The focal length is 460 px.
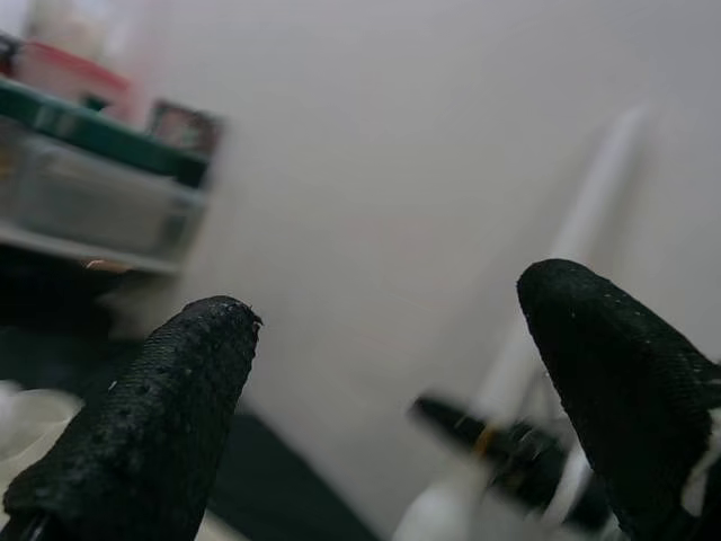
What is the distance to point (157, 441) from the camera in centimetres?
6.0

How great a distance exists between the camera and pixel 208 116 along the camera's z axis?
85.6 cm

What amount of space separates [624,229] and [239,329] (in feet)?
1.42

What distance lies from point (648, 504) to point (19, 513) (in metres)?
0.08

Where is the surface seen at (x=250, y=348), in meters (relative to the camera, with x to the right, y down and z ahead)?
(-0.025, 0.017, 0.097)

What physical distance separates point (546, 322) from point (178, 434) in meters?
0.07

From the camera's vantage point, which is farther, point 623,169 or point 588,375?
point 623,169

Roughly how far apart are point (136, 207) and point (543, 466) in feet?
2.41

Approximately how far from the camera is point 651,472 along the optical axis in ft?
0.21

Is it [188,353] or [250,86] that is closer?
[188,353]

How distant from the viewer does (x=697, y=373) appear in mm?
61

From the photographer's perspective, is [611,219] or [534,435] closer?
[534,435]

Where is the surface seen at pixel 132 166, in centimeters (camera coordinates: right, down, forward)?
(-39.2, -17.0, 75.5)

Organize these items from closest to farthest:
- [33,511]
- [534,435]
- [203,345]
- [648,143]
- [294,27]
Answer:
[33,511] < [203,345] < [534,435] < [648,143] < [294,27]

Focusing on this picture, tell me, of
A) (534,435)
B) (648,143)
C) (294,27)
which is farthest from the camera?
(294,27)

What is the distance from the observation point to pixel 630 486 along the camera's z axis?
0.07 m

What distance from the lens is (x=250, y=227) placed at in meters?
0.76

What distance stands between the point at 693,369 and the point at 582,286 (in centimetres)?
2.5

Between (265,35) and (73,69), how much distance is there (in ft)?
1.64

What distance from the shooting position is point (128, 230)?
77.8cm

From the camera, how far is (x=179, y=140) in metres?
0.90

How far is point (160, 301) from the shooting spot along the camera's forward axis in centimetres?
85.0

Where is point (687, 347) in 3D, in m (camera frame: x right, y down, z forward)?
(0.046, 0.011, 0.065)
